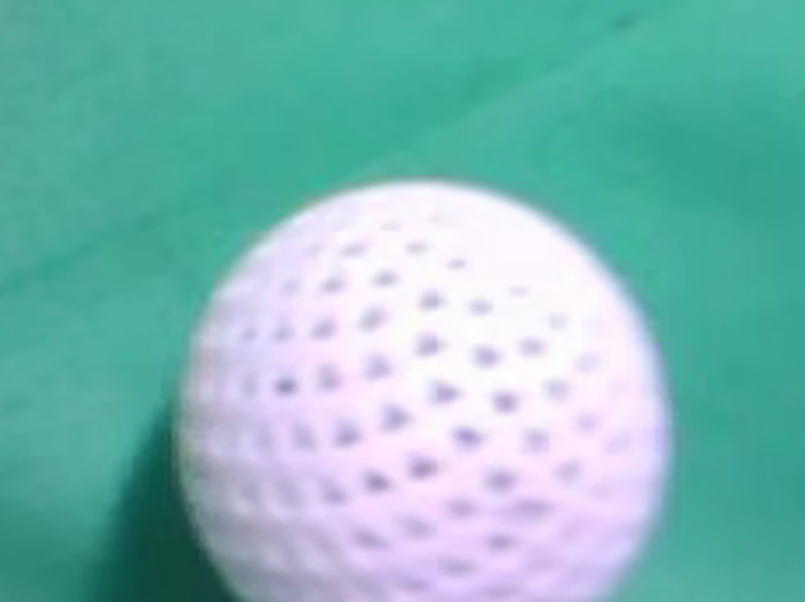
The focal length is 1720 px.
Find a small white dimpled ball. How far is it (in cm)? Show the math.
Position in the image: (425, 404)
Edges: (180, 432), (670, 432)
Apparent size = 670 - 180 = 490 px
Physical size ≈ 3.9 cm
Depth = focal length × physical size / apparent size = 1720 × 3.9 / 490 = 13.7 cm
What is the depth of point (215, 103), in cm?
16.8
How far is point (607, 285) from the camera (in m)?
0.141
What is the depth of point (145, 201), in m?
0.167
